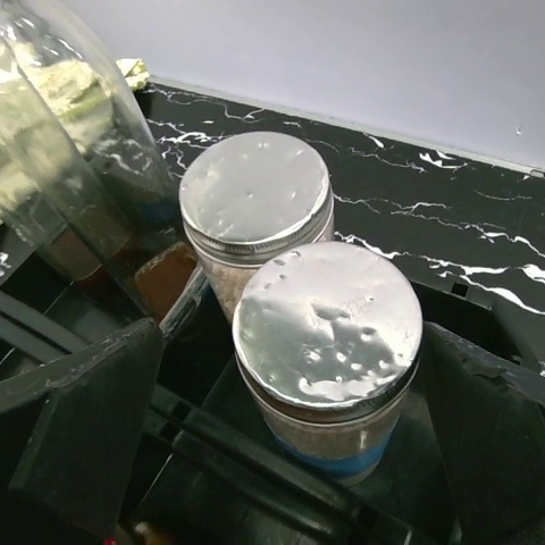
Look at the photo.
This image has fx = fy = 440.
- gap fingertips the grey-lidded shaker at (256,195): 5.0 cm
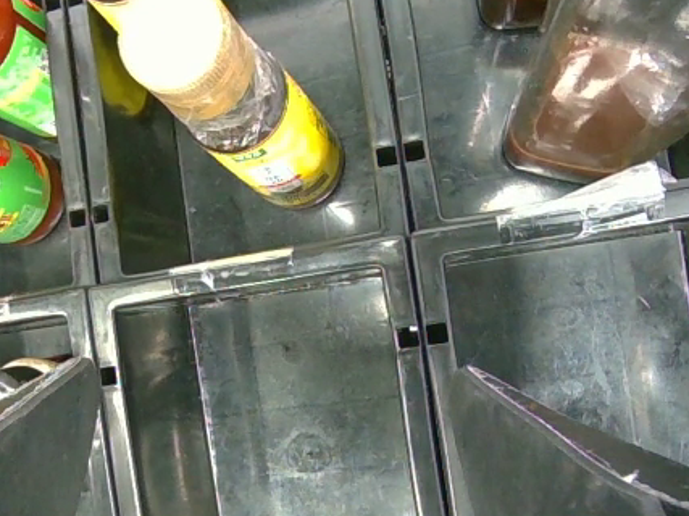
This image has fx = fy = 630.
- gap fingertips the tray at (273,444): 16.1 cm
